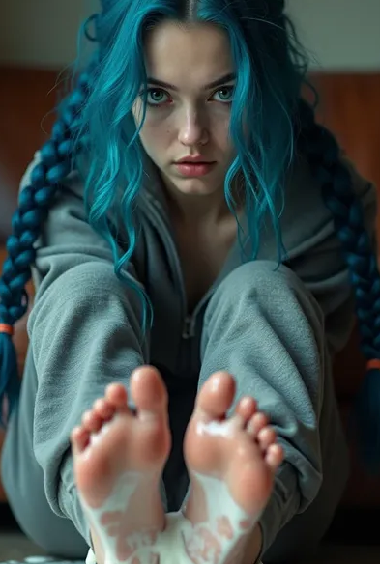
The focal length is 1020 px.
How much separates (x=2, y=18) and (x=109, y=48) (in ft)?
4.66

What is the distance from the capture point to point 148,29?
3.56ft

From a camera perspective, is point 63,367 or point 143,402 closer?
point 143,402

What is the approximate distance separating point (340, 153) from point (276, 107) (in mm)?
180

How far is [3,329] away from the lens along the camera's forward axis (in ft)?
4.03

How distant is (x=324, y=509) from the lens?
3.96ft

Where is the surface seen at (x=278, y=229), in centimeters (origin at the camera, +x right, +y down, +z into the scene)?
(10, -6, 113)

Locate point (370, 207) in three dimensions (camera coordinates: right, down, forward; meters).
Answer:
(0.23, -0.09, 1.28)

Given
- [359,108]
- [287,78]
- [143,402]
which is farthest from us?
[359,108]

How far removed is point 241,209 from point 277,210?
0.05 meters

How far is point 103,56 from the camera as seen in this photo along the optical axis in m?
1.15

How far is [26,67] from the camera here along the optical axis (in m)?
2.22

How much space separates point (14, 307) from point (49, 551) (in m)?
0.30

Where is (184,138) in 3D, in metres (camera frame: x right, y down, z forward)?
(-0.01, -0.15, 1.06)

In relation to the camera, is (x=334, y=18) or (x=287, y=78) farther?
(x=334, y=18)

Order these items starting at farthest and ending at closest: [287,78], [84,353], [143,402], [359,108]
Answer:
1. [359,108]
2. [287,78]
3. [84,353]
4. [143,402]

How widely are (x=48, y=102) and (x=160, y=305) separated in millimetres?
1036

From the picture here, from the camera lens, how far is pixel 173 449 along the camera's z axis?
47.6 inches

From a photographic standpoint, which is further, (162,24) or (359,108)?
(359,108)

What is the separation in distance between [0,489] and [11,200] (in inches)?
30.9

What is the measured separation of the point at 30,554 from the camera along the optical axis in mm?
1250

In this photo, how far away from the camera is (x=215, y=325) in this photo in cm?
105

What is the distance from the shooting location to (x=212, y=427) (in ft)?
2.65
